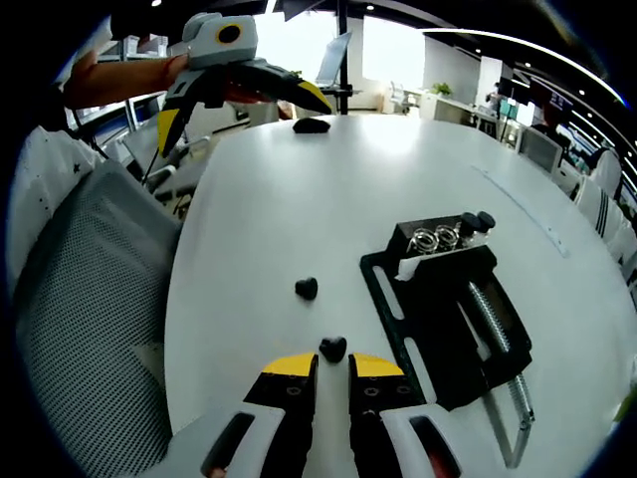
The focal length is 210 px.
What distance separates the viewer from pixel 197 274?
190 mm

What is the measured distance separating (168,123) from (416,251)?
0.726ft

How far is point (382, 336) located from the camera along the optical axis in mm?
150

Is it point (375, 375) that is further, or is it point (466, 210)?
point (466, 210)

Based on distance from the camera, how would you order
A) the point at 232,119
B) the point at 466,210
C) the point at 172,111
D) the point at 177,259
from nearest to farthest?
the point at 172,111, the point at 177,259, the point at 466,210, the point at 232,119

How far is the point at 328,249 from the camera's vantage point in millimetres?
209

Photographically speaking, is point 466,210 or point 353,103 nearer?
point 466,210

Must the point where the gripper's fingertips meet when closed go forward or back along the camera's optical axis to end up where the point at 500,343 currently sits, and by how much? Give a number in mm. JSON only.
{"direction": "back", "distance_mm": 25}

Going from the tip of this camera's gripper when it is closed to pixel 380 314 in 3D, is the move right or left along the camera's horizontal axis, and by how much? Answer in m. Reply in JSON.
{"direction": "right", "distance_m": 0.038}

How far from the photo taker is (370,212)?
0.248m

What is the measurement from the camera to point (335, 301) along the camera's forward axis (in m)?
0.171

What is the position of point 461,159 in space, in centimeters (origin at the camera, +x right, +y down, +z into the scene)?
(31.8, -22.8, 39.3)

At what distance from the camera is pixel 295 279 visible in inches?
7.35

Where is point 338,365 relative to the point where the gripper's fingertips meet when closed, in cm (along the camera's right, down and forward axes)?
(0.4, 1.7, 1.0)

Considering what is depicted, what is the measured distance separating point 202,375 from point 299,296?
10.8 centimetres

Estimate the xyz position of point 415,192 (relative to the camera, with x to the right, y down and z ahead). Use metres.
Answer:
(0.128, -0.091, 0.281)

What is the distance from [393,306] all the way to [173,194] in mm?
1377

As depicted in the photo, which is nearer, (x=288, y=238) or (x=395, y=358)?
(x=395, y=358)

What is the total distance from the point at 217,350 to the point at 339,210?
0.651ft

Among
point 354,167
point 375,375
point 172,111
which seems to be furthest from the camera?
point 354,167

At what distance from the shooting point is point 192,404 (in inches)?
4.22

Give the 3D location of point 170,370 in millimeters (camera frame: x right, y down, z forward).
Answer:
(-133, 98, 123)

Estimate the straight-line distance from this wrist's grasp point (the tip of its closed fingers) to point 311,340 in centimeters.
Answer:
2.9

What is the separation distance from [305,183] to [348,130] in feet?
0.997

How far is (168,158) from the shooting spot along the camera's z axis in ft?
3.606

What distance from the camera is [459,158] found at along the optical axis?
1.300 feet
